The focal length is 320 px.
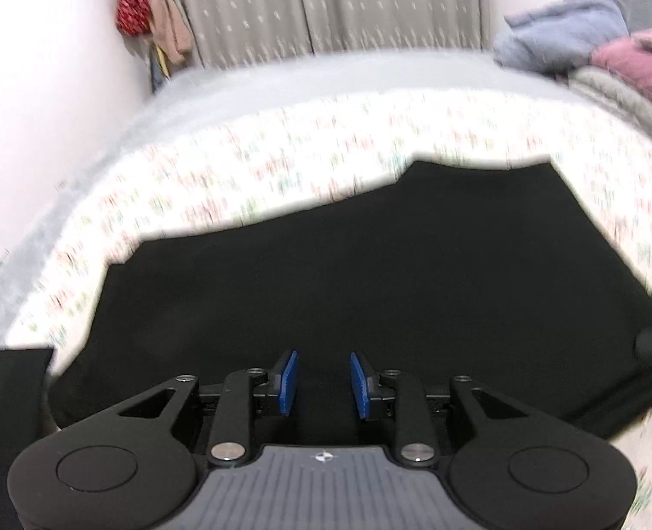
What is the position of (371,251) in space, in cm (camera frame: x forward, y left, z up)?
(23.2, -3.3, 1.0)

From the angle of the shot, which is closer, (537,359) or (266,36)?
(537,359)

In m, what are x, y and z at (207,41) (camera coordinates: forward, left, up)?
(1.667, 0.785, 1.516)

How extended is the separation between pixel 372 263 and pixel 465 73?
2.625ft

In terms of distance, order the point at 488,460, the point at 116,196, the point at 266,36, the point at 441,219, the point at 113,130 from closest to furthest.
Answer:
the point at 488,460 → the point at 441,219 → the point at 116,196 → the point at 113,130 → the point at 266,36

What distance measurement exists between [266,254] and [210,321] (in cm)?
6.9

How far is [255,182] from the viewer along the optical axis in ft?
1.15

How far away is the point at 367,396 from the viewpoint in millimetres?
97

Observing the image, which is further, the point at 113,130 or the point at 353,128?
the point at 113,130

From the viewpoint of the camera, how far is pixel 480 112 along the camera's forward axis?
445mm

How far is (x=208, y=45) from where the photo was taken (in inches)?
66.49

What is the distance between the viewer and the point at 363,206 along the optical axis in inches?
10.59

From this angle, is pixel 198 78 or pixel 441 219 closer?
pixel 441 219

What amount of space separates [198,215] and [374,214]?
0.19m

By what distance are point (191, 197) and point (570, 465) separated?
0.39 m

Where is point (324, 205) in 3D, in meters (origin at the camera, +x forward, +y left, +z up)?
(0.280, 0.001, 0.053)

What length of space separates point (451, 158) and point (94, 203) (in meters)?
0.50

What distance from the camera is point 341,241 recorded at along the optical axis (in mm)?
243

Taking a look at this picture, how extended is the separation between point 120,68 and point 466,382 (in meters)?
2.24

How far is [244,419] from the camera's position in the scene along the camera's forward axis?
0.229 ft

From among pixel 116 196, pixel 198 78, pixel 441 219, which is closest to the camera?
pixel 441 219

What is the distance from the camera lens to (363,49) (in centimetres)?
181.1

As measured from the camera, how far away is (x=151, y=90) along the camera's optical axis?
5.756ft
